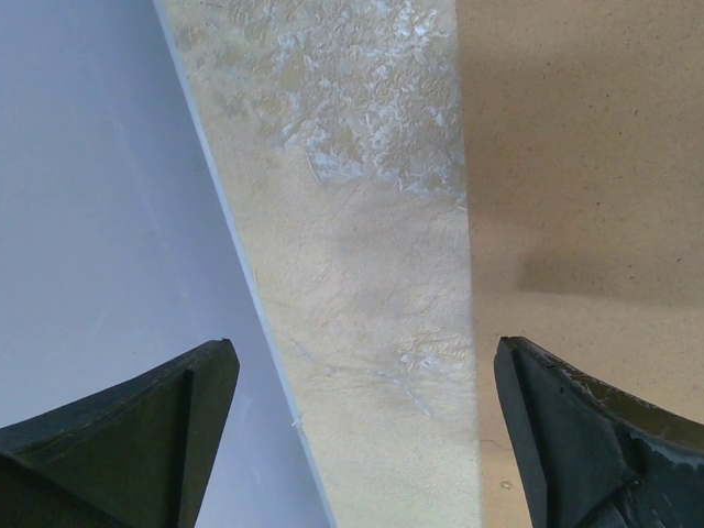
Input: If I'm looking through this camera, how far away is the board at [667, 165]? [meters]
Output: approximately 0.129 meters
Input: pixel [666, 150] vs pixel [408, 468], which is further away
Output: pixel [408, 468]
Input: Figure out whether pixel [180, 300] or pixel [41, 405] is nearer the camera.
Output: pixel [41, 405]
